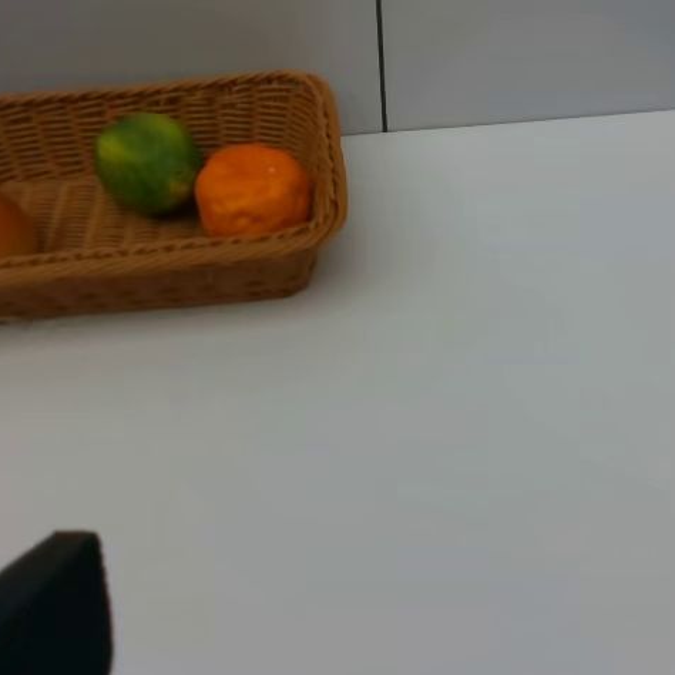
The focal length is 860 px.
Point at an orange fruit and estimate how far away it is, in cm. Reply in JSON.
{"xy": [252, 191], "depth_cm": 51.7}
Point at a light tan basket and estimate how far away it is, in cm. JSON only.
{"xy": [104, 259], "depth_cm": 48.0}
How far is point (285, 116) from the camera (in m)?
0.60
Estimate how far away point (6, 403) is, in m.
0.50
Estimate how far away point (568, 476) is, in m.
0.44
